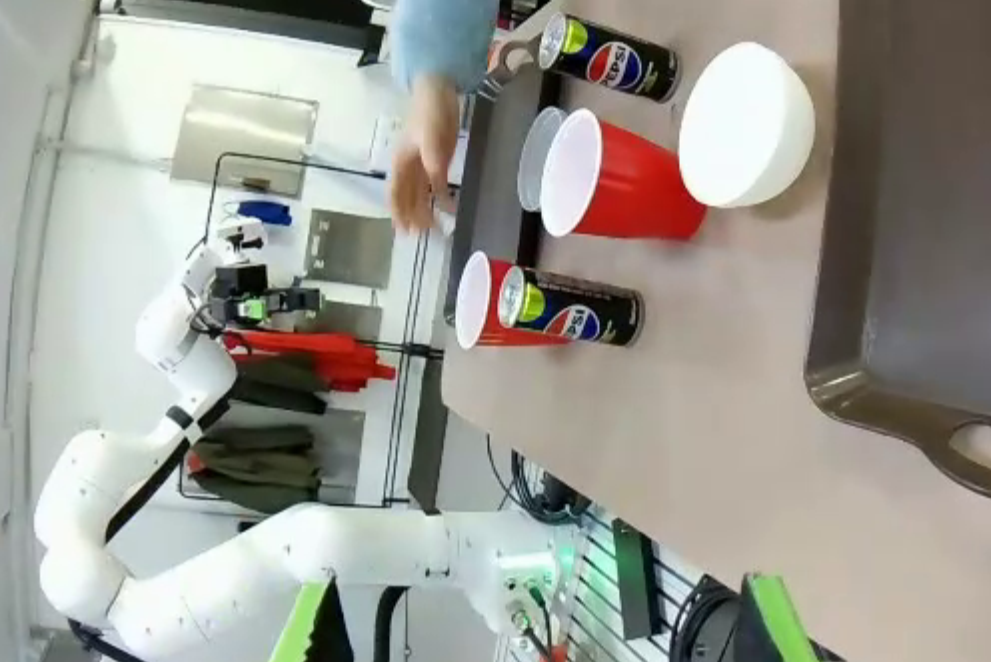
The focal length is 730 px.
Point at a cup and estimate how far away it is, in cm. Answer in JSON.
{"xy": [610, 183], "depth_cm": 49.3}
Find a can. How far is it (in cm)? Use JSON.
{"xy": [584, 51], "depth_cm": 55.2}
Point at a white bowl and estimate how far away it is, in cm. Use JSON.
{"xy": [748, 131], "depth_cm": 43.1}
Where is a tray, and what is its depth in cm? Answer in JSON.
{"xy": [988, 281], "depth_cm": 30.3}
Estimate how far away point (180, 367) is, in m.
0.99
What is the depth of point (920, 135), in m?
0.34
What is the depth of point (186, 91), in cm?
347.7
